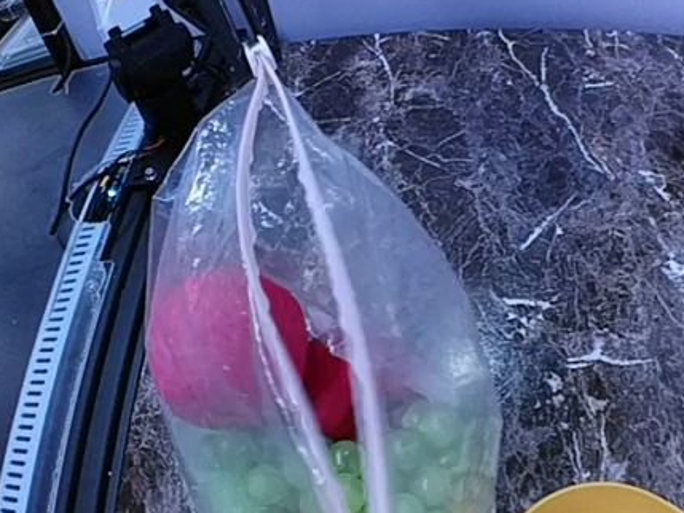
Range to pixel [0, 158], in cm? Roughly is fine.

67

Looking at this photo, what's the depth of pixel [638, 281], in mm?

409

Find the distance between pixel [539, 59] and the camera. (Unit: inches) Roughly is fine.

24

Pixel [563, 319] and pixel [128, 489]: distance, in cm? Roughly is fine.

36

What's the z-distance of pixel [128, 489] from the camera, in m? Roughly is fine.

0.37

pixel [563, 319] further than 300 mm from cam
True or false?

true

